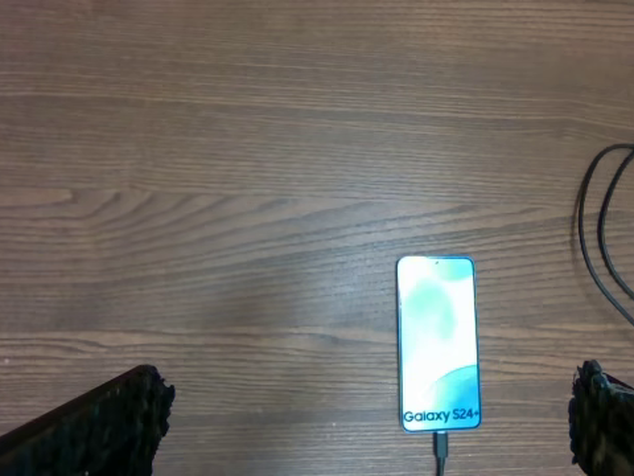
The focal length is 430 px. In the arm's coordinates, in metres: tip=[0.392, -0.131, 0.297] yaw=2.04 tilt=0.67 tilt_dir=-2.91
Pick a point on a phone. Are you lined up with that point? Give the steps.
Phone: pixel (436, 288)
Spot straight below the gripper: (311, 337)
Error right in the picture ≈ 0.115 m
Error up in the picture ≈ 0.046 m
Picture right, in the arm's axes = (cos(yaw), sin(yaw)) = (cos(2.04), sin(2.04)) = (-0.452, 0.892)
Picture up, in the arm's axes = (-sin(yaw), cos(yaw)) = (-0.892, -0.452)
Move = error right × picture right + error up × picture up = 0.115 × (-0.452, 0.892) + 0.046 × (-0.892, -0.452) = (-0.093, 0.082) m
Goal = tip + move = (0.392, -0.131) + (-0.093, 0.082) = (0.299, -0.049) m
Length of the move = √((-0.093)² + 0.082²) = 0.124 m
Lined up (within 0.02 m)? 0.124 ≥ 0.02, so no
